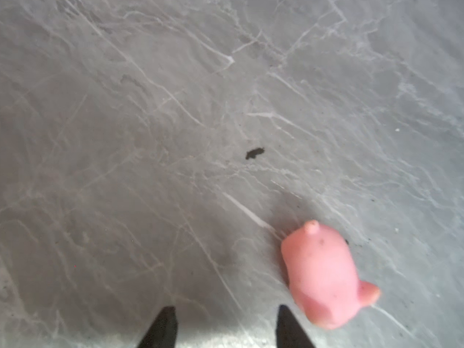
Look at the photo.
Aligning the TCP with the small pink soft-looking pig @ [327, 290] requires a shift to the right.
Seen from the camera, the small pink soft-looking pig @ [327, 290] lies at a depth of 4.1 inches.
